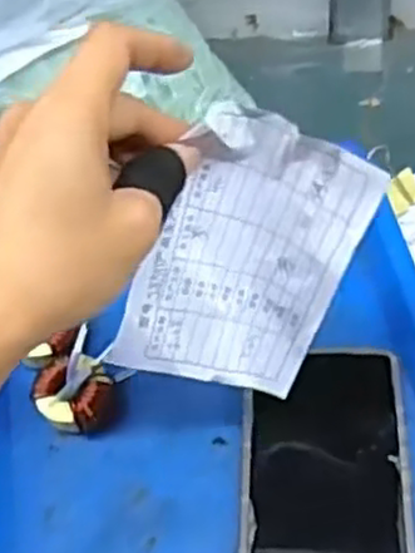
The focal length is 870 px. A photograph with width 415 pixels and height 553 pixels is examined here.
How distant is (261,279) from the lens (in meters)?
0.39

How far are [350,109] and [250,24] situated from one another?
109 millimetres

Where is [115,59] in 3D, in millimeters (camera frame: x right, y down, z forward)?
(-32, -76, 311)

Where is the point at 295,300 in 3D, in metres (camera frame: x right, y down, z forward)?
(0.040, 0.011, 0.390)

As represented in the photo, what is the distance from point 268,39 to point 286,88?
0.183 feet

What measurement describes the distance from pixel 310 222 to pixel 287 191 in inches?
0.65

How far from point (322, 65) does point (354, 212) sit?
0.30m

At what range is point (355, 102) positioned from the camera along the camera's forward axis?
603mm

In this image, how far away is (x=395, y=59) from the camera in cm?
62.5

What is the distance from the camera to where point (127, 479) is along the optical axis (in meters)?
0.44

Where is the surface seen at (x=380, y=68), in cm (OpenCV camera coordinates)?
(12.5, -14.9, 62.2)

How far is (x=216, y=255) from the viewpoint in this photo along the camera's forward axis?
384 millimetres

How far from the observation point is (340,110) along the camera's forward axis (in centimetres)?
59.8

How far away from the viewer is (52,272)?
0.948 feet

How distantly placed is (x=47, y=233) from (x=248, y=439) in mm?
188

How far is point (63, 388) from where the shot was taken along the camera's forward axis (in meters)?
0.45

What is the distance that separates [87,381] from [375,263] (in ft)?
0.56

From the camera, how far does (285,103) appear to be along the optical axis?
60.7 cm
